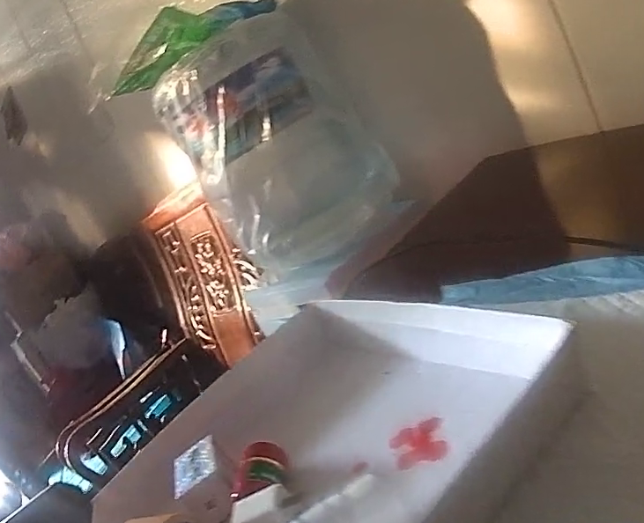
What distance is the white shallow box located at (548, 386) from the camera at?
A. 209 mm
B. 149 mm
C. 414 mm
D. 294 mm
A

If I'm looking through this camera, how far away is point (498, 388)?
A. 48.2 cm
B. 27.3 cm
B

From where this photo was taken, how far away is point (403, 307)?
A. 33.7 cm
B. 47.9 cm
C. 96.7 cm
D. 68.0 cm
A

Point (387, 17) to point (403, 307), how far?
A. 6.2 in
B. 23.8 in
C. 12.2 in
B

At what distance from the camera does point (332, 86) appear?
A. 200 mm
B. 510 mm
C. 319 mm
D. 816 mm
D

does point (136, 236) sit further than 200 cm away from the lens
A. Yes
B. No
B

